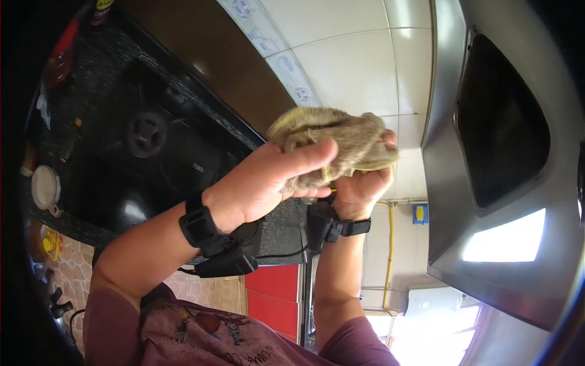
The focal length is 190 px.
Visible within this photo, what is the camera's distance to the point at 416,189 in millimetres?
1390

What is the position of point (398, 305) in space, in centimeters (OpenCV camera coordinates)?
(87.1, 115.0, 135.7)

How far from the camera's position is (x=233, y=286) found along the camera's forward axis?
1.506m

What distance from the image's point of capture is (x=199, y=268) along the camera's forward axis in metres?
0.168

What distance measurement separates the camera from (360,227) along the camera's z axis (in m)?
0.259

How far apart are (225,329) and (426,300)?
1627mm

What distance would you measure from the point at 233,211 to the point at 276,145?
0.075 meters

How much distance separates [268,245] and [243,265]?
2.490 feet

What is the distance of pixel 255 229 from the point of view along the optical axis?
77.7 cm

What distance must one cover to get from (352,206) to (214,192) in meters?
0.180

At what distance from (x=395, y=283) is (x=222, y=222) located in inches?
70.81

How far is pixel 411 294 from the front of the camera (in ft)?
4.131

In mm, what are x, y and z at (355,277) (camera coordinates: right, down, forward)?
(85, 160, 290)

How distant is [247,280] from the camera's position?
158.1 cm

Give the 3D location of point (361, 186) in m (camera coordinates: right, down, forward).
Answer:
(0.071, 0.002, 0.241)

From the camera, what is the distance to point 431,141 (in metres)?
0.575

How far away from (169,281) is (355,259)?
52.59 inches

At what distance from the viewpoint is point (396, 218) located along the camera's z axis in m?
1.587
